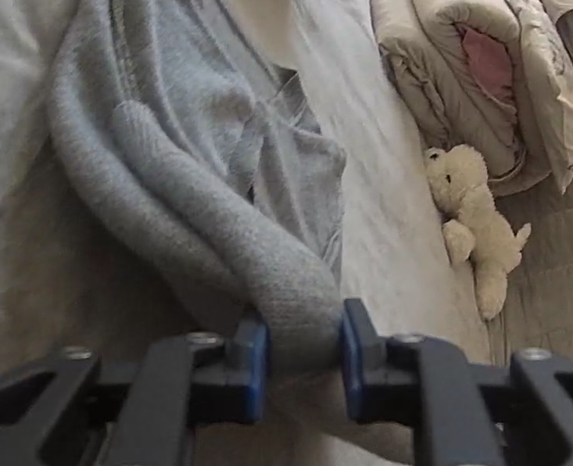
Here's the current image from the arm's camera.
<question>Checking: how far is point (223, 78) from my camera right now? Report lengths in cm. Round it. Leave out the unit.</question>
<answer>37</answer>
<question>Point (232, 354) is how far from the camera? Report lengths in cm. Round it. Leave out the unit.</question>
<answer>11</answer>
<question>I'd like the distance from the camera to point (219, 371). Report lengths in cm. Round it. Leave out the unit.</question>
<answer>10</answer>
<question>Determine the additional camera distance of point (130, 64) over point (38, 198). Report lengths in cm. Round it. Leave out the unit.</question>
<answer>5</answer>
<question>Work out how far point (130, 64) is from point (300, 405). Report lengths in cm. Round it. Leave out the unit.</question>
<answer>19</answer>
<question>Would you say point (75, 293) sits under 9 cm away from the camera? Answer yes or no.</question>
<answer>No</answer>
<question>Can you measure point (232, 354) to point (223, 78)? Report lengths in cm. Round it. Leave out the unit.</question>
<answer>29</answer>
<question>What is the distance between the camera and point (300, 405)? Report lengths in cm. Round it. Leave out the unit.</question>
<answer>15</answer>
